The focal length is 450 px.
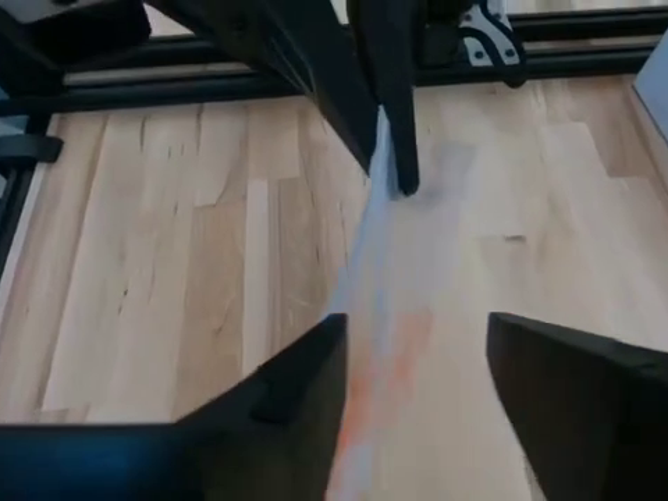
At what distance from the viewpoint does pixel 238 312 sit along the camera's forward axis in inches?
13.19

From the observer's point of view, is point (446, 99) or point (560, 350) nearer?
point (560, 350)

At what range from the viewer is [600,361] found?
0.064m

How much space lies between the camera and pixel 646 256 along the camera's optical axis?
33.2 centimetres

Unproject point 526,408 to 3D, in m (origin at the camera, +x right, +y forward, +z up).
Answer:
(0.037, 0.083, -0.030)

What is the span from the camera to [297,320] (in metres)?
0.329

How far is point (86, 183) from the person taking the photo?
401mm

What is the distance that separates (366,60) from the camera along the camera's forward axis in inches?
4.55

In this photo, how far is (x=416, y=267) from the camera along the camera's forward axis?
341 millimetres

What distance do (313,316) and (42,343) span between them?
19.2 cm

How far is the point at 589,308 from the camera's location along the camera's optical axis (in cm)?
31.6

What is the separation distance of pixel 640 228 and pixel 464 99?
7.62 inches

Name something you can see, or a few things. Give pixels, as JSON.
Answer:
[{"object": "bag", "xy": [383, 301]}]

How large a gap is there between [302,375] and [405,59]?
8.3 cm

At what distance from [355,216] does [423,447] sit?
0.180m

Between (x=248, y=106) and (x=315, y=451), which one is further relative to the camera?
(x=248, y=106)

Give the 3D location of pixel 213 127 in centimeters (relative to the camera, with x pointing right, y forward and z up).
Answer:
(-10.9, 42.3, 11.2)

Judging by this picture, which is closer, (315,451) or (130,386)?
(315,451)
